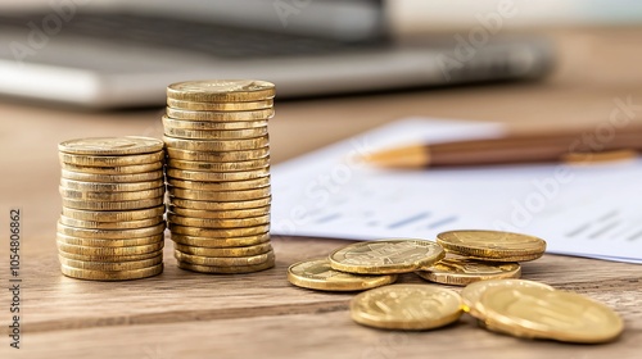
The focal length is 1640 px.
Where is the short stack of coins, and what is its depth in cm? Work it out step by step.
Location: (220, 173)
Endpoints: (217, 81), (222, 271)
Span in pixels = sqrt((222 - 217)^2 + (271 - 81)^2) = 190 px
Real span ≈ 4.0 cm
Depth = focal length * real span / span in pixels = 1640 * 4.0 / 190 = 34.5 cm
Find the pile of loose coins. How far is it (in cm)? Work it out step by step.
Location: (457, 269)
Endpoints: (293, 264), (622, 321)
Span in pixels = sqrt((622 - 293)^2 + (321 - 264)^2) = 334 px
Real span ≈ 6.4 cm
Depth = focal length * real span / span in pixels = 1640 * 6.4 / 334 = 31.4 cm
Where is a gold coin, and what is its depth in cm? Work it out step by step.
Location: (550, 314)
Endpoints: (482, 303), (623, 326)
Span in pixels = sqrt((623 - 482)^2 + (326 - 303)^2) = 143 px
Real span ≈ 2.6 cm
Depth = focal length * real span / span in pixels = 1640 * 2.6 / 143 = 29.8 cm
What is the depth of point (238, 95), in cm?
34.3
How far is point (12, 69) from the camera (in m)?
0.582
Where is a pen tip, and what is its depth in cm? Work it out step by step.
Location: (401, 158)
Endpoints: (362, 159), (429, 157)
Span in pixels = sqrt((429 - 362)^2 + (159 - 157)^2) = 67 px
Real span ≈ 1.9 cm
Depth = focal length * real span / span in pixels = 1640 * 1.9 / 67 = 46.5 cm
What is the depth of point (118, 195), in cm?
33.8
